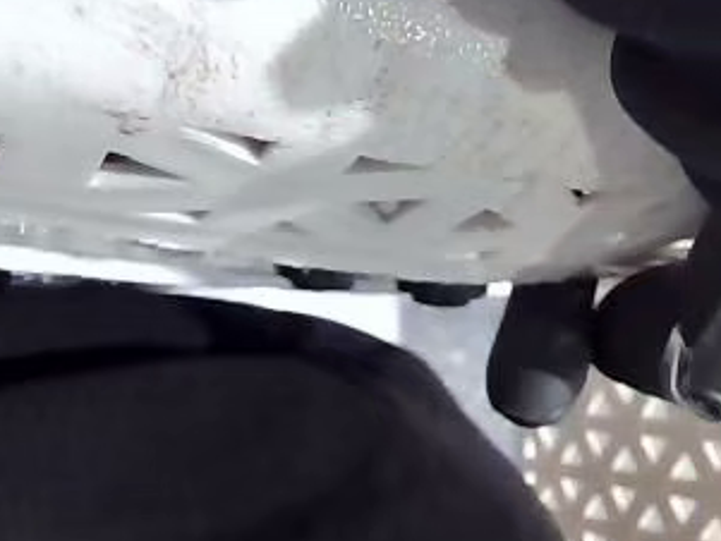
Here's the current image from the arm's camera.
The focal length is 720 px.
Q1. the depth at point (291,144)? A rough figure will do.
A1. about 7 cm

Q2. camera to point (552,39) distance pls
A rough figure will do.
A2. about 6 cm

Q3. Identify whichever of point (82,58) and point (643,221) lies farther from the camera.
A3. point (643,221)

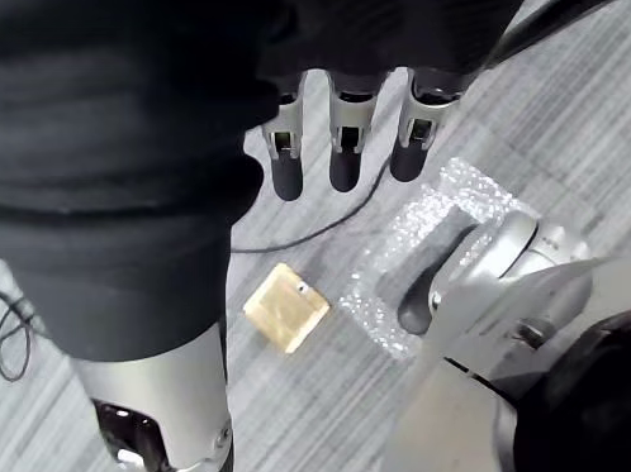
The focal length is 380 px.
Q4. the depth at point (501,185)? A rough figure will do.
A4. about 54 cm

Q5. camera to point (107,189) distance pls
A rough figure will do.
A5. about 4 cm

Q6. Identify whichever of point (420,310) and point (522,291) lies farther from the camera.
A6. point (420,310)

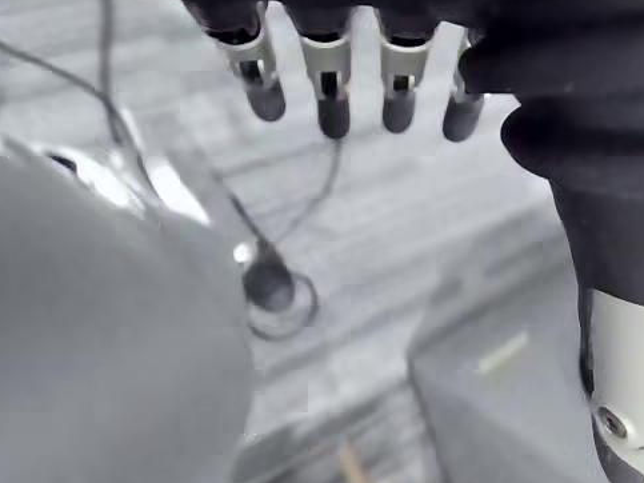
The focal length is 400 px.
Q7. the depth at point (188,378)? A rough figure will do.
A7. about 15 cm

Q8. camera to point (623,190) distance pls
A rough figure will do.
A8. about 6 cm

Q9. Identify whichever of point (14,183) and point (416,447) lies farther from the camera.
A9. point (416,447)

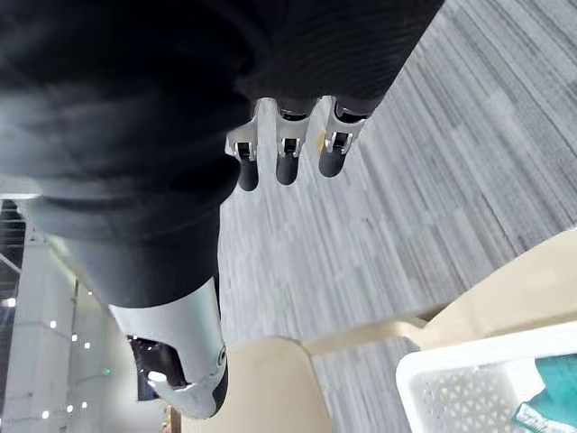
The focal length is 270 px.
Q10. the depth at point (337,191)? A rough figure will do.
A10. about 126 cm

Q11. camera to point (209,370) distance pls
A rough figure will do.
A11. about 8 cm

Q12. Identify whichever of point (334,80) and point (88,128) lies farther from the camera.
A12. point (334,80)

